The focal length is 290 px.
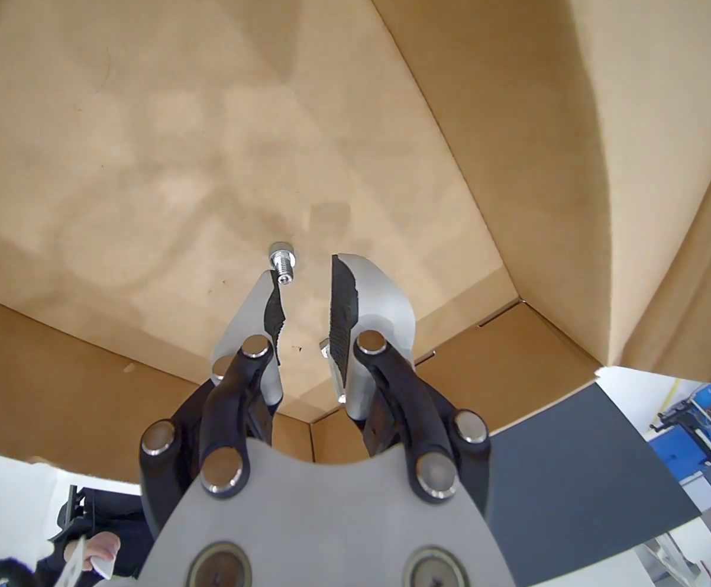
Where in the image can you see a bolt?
(281, 263)

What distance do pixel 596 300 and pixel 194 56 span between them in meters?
0.175

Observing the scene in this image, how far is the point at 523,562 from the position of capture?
2.090ft

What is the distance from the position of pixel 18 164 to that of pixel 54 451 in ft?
0.382

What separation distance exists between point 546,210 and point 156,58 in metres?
0.140

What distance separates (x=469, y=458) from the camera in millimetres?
68

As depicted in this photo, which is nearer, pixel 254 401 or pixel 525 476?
pixel 254 401

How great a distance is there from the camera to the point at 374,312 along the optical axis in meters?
0.101

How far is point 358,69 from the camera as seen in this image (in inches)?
3.76

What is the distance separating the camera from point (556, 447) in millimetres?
699

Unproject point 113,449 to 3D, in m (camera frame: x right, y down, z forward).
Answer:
(-0.116, 0.075, 0.127)

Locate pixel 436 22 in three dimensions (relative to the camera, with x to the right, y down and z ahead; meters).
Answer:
(0.023, -0.075, 0.072)

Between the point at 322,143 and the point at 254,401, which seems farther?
the point at 322,143

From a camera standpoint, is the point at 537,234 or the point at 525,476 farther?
the point at 525,476

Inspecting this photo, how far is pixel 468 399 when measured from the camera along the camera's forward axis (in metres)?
0.196

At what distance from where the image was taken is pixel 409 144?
11.8cm

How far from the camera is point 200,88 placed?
87 mm

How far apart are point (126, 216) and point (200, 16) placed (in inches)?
3.07
